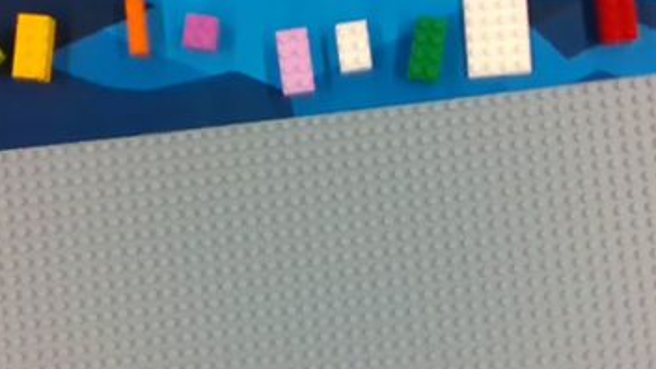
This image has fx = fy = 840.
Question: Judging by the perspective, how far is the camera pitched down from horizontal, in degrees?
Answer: 86

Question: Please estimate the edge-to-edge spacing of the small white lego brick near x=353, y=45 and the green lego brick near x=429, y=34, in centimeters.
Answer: 1.6

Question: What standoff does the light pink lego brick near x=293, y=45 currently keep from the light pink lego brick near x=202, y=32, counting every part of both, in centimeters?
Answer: 2.6

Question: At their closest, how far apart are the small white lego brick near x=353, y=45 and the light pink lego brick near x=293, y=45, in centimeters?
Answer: 1.1

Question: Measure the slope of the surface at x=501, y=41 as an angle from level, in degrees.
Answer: 3

